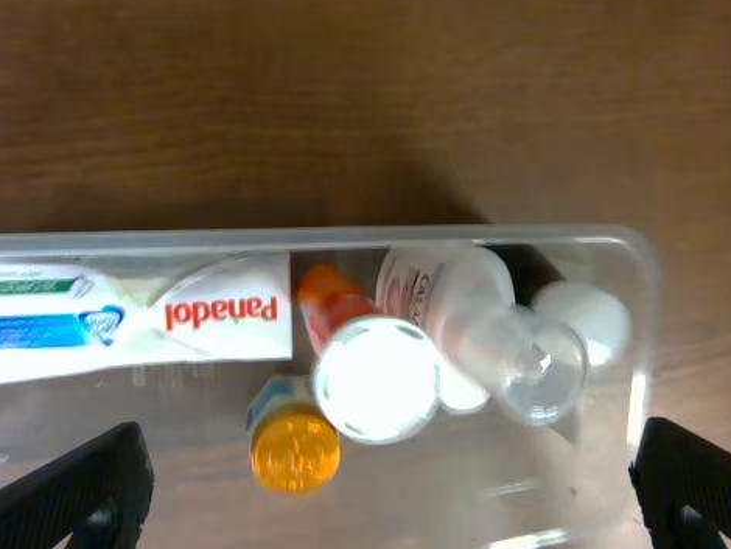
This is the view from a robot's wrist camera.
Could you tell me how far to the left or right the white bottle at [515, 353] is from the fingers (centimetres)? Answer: Something like 3.5 centimetres to the right.
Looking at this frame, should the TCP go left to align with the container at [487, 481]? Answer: no
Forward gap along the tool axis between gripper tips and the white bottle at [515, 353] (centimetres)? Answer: 5.2 centimetres more.
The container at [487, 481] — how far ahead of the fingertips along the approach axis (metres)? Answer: That'd be 0.156 metres.
